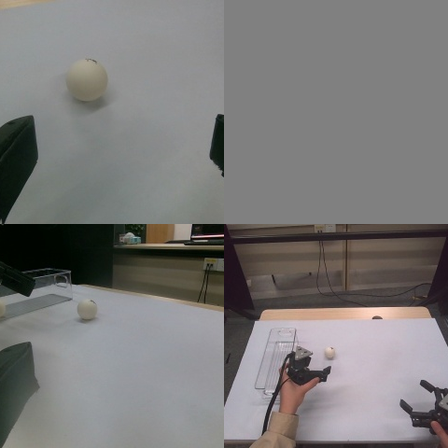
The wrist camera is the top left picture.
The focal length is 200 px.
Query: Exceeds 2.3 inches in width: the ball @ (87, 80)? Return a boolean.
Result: false
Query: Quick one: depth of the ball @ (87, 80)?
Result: The ball @ (87, 80) appears at a camera distance of 6.9 inches.
